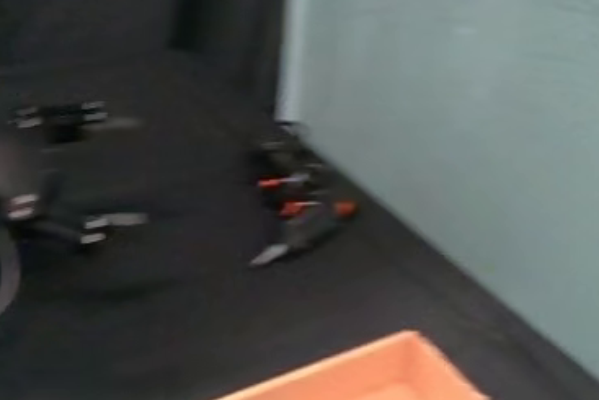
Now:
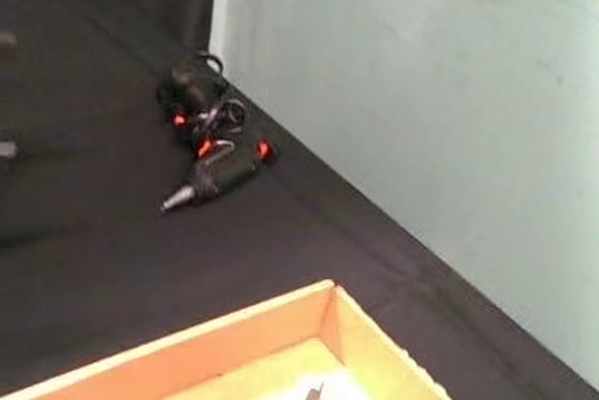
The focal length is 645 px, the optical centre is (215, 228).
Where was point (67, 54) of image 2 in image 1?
[162, 122]
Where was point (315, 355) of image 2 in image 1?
[400, 397]
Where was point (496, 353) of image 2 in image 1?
[568, 397]
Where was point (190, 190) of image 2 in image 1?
[284, 247]
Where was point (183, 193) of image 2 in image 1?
[278, 250]
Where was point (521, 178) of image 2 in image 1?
[591, 227]
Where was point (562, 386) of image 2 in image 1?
out of view
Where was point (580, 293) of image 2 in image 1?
out of view
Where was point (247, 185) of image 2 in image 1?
[330, 241]
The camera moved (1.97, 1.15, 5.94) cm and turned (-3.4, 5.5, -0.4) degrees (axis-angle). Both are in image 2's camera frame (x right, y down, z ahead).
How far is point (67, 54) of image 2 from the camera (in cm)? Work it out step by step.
In image 1: (162, 122)
Lens distortion: small
Without the rotation = (162, 122) rotated by (3.4, -5.5, 0.4) degrees = (99, 80)
Parallax in x = 99 - 67 = 32 px
Pixels from centre = 99 - 215 = -116 px
Depth = (focal length · move right - pixels from centre · move ahead) / parallax = (645 · 1.97 - (-116) · 5.94) / 32 = (1270.65 - (-689.04)) / 32 = 1959.69 / 32 = 61.2 cm
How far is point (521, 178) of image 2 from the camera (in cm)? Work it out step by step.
In image 1: (591, 227)
Lens distortion: small
Without the rotation = (591, 227) rotated by (3.4, -5.5, 0.4) degrees = (513, 192)
Parallax in y = 192 - 178 = 14 px
Pixels from centre = 192 - 228 = -36 px
Depth = (focal length · move down - pixels from centre · move ahead) / parallax = (645 · 1.15 - (-36) · 5.94) / 14 = (741.75 - (-213.84)) / 14 = 955.59 / 14 = 68.3 cm
